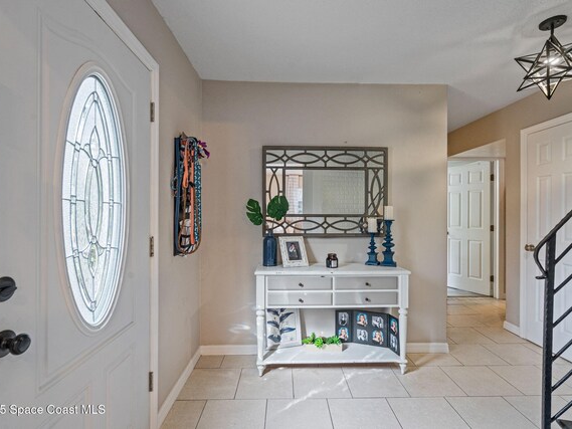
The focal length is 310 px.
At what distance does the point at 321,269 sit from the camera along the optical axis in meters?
2.54

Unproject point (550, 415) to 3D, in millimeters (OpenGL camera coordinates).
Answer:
(1321, -1004, -1522)

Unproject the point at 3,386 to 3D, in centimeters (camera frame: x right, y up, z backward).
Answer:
(-73, -45, -81)

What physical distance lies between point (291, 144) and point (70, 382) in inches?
90.7

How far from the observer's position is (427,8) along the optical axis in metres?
1.84

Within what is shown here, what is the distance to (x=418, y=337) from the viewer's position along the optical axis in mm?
2884

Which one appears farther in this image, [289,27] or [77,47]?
[289,27]

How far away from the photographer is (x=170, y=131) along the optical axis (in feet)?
6.83

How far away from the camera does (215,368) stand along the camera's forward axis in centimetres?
259

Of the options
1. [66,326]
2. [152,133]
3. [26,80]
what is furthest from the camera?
[152,133]

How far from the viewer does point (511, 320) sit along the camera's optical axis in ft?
11.1

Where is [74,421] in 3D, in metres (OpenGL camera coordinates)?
(-0.75, -0.74, -1.11)

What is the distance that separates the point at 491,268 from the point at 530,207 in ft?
6.50

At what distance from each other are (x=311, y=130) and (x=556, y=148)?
7.63ft

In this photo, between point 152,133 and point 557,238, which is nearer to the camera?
point 152,133

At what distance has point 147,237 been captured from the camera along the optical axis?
5.68 ft

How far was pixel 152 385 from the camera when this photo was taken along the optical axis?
5.84 feet

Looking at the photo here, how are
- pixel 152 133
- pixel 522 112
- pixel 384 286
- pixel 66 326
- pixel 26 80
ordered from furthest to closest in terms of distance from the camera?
pixel 522 112
pixel 384 286
pixel 152 133
pixel 66 326
pixel 26 80

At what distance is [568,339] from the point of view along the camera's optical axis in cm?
274

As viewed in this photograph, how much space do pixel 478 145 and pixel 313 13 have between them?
3140 millimetres

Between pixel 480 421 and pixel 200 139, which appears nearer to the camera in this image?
pixel 480 421

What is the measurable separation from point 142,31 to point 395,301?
2506mm

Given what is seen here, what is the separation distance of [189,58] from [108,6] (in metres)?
1.24
